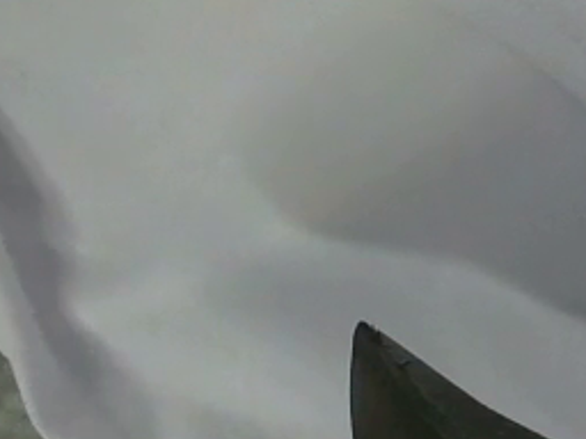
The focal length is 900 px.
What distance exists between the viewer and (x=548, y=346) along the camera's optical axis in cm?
17.3

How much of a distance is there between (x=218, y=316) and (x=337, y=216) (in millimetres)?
43

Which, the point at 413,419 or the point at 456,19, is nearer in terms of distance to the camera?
the point at 413,419

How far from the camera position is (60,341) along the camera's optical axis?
0.747ft

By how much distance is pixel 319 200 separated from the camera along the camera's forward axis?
0.181 m

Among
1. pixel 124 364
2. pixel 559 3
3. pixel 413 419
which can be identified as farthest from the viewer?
pixel 124 364

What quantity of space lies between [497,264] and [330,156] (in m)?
0.037

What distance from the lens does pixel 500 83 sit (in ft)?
0.513

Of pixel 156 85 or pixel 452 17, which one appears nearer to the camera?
pixel 452 17

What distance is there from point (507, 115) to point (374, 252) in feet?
0.128

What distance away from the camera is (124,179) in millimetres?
202

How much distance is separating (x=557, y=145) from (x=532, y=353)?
0.138 ft

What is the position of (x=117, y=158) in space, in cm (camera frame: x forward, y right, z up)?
(20.0, -4.0, 1.4)

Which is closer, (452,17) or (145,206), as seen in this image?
(452,17)

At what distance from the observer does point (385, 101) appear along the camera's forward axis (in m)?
0.167

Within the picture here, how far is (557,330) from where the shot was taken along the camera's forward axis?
171mm

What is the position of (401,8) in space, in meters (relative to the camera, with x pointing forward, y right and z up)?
(0.158, 0.018, 0.036)

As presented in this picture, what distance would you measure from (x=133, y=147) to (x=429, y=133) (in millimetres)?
67

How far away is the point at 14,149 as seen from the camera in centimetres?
21.3

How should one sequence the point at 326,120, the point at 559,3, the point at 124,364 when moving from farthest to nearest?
the point at 124,364, the point at 326,120, the point at 559,3

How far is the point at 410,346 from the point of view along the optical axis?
0.187 m

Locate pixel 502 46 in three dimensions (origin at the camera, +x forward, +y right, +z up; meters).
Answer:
(0.154, 0.034, 0.028)
